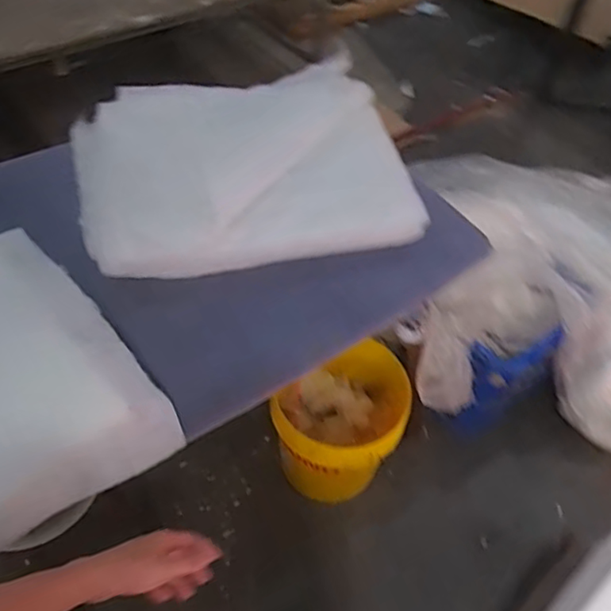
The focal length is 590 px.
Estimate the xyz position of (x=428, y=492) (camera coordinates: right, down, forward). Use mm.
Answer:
(304, 463, 1464)

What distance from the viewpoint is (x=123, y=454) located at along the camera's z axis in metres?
0.750

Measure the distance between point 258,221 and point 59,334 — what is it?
36.9 cm

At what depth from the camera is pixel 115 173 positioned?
1107mm

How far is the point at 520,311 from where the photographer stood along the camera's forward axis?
59.94 inches

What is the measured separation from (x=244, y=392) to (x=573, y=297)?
959mm

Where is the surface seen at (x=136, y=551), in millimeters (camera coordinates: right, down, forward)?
(-179, 260, 624)

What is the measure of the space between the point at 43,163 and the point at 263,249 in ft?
1.640

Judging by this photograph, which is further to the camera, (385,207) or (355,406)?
(355,406)

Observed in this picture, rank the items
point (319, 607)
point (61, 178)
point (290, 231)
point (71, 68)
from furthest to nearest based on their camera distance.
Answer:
point (71, 68) → point (319, 607) → point (61, 178) → point (290, 231)

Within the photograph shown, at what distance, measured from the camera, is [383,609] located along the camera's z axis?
49.73 inches

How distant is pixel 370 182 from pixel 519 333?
68.4 cm

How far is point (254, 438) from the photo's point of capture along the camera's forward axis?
152.6 cm

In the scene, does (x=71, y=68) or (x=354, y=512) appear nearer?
(x=354, y=512)

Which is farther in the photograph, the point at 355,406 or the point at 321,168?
the point at 355,406

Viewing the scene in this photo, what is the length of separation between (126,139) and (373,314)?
0.589m

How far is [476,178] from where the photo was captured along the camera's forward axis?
1.681 metres

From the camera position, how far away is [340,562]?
1.345 m

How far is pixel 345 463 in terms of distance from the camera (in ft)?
4.217

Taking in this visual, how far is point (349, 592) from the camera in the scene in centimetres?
129.9

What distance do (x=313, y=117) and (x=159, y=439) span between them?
27.40 inches

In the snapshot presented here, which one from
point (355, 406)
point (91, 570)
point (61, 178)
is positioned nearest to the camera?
point (91, 570)

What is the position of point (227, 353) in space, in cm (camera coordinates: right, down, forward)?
(-12.6, 7.7, 95.0)
